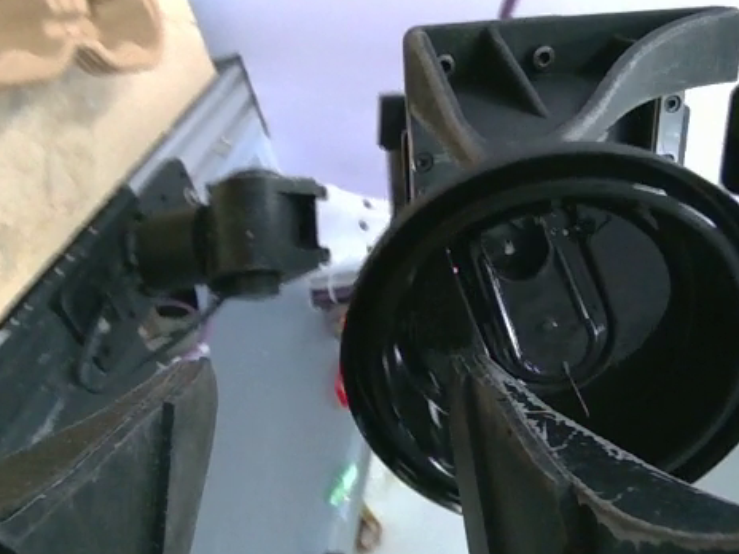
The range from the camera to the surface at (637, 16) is 198 mm.
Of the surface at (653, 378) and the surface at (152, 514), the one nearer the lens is the surface at (152, 514).
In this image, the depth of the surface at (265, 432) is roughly 718 mm.
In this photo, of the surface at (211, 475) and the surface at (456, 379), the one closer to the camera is the surface at (456, 379).
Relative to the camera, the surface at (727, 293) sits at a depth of 136 mm.
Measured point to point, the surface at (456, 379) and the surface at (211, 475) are 514 mm apart.
